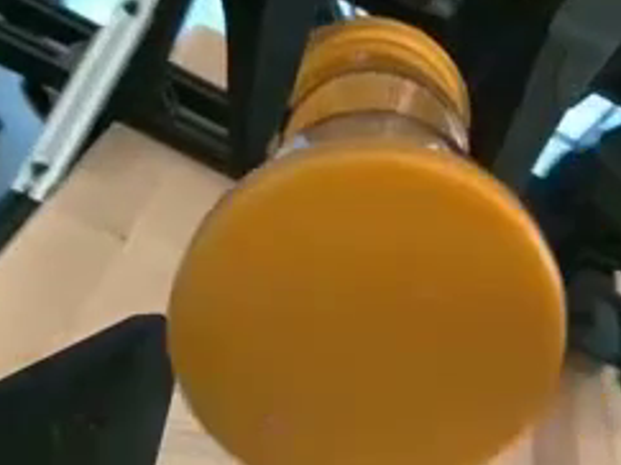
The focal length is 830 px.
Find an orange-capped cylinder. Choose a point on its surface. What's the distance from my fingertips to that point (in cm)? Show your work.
Where the fingertips would meet: pixel (491, 342), depth ≈ 10.9 cm
Orange-capped cylinder: pixel (371, 305), depth ≈ 8.5 cm
Ahead = object depth − fingertip depth = 8.5 − 10.9 = -2.4 cm
Right of the fingertips ≈ -1.5 cm
Down from the fingertips ≈ -0.8 cm
Distance = √(ahead² + right² + down²) = √((-2.4)² + (-1.5)² + (-0.8)²) = 2.9 cm
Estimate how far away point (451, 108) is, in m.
0.162
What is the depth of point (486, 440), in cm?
9.0
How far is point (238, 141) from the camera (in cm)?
15.4
